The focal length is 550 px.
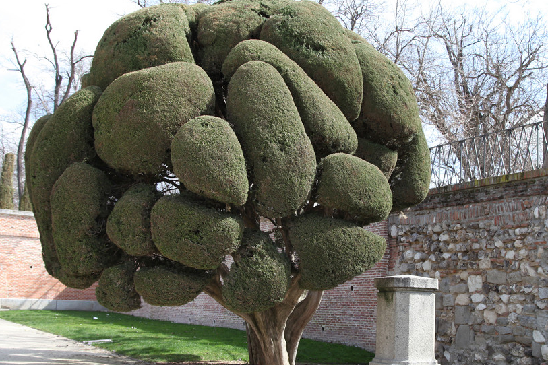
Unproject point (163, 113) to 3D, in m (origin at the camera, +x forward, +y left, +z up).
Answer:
(5.62, 1.08, 0.68)

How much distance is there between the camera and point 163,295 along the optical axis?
558cm

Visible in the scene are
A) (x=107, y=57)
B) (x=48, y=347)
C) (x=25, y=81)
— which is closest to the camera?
(x=107, y=57)

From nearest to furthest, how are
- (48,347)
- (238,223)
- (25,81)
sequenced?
(238,223) < (48,347) < (25,81)

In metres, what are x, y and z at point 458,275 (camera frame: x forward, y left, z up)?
(8.55, -2.92, -1.47)

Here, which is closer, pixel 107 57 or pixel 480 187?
pixel 107 57

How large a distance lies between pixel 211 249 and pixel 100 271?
4.80 feet

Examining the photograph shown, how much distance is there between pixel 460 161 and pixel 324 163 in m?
4.29

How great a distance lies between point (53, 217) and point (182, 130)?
1.73 m

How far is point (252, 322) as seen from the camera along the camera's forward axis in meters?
7.31

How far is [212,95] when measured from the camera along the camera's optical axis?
6.06 m

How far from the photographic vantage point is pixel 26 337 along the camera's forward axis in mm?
12121

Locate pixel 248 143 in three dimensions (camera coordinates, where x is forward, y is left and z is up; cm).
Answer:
(569, 25, 39)

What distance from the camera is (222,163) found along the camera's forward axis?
537 cm

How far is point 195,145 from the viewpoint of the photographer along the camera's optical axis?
537 centimetres

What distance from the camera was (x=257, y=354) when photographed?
26.7 feet

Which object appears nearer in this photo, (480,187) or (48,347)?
(480,187)

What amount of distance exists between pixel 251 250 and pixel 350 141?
5.50 ft

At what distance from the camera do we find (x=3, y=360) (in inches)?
331

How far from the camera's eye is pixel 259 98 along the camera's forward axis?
5.72 m

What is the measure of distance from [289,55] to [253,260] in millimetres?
2423

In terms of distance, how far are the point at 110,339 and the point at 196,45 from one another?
751cm

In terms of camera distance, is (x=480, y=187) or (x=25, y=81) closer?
(x=480, y=187)
